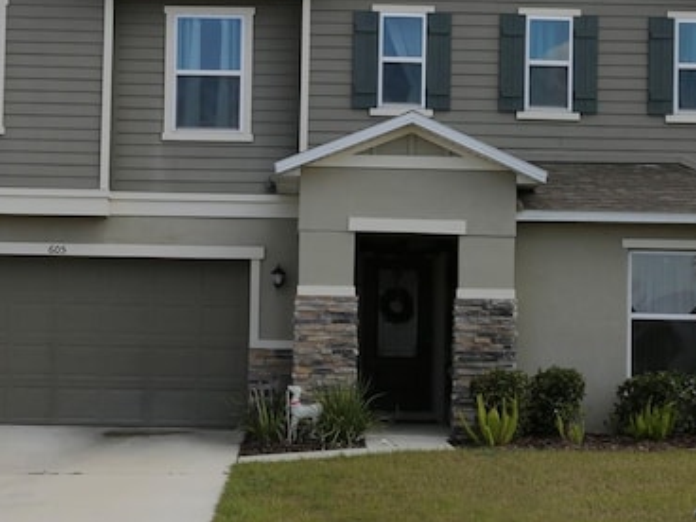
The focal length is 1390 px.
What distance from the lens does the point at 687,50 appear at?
61.0 ft

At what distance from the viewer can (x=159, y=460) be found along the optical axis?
15260mm

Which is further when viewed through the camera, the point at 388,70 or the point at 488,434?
the point at 388,70

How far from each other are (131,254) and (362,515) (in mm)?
7541

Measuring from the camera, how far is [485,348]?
16406mm

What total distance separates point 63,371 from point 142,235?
2082 mm

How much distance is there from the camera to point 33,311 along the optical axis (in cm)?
1841

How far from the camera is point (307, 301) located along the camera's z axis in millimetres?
16431

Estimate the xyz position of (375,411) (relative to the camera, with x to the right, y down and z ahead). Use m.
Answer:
(0.38, 2.08, 19.49)

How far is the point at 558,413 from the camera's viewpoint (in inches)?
631

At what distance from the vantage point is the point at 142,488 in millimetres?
13471

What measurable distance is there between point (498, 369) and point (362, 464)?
2770 mm

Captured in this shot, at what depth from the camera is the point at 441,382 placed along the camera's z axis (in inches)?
750

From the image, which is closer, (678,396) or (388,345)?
(678,396)

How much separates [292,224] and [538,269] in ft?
11.0

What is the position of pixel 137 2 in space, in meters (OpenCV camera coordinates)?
(-2.82, -3.45, 18.46)

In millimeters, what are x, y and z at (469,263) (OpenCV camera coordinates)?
(1442, 32, 16526)

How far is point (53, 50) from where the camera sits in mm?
17903

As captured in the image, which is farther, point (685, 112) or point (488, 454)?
point (685, 112)

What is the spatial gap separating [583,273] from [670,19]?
12.8 ft

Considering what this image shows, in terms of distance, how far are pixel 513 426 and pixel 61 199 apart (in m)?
6.52
